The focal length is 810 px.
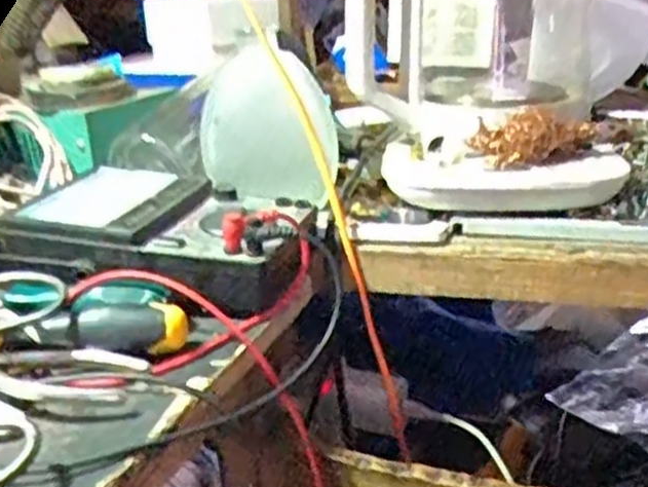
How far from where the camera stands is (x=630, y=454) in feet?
2.48

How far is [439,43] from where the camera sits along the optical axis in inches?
28.78

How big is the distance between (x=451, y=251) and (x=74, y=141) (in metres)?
0.30

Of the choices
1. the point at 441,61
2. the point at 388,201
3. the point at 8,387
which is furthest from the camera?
the point at 441,61

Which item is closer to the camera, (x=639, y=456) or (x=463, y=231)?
(x=463, y=231)

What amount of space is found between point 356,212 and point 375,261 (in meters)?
0.04

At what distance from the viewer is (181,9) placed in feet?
2.56

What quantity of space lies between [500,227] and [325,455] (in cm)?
18.4

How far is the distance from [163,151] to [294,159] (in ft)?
0.29

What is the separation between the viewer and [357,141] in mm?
671

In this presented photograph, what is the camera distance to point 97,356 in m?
0.41

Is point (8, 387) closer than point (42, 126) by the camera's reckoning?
Yes

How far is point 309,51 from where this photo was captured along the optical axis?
1080mm

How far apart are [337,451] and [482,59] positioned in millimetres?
412

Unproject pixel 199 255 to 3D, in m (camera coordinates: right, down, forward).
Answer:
(-0.069, 0.007, 0.456)

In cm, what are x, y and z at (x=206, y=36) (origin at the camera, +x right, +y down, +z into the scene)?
(-10.7, -19.0, 76.2)

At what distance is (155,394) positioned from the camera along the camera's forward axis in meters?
0.40

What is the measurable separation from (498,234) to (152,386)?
242 mm

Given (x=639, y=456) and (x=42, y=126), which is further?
(x=639, y=456)

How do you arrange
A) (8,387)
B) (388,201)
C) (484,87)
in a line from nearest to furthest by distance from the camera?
(8,387)
(388,201)
(484,87)

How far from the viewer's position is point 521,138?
1.732ft

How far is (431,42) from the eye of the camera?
732 mm

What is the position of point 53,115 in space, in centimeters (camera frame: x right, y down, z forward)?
(-20.0, -9.5, 62.2)
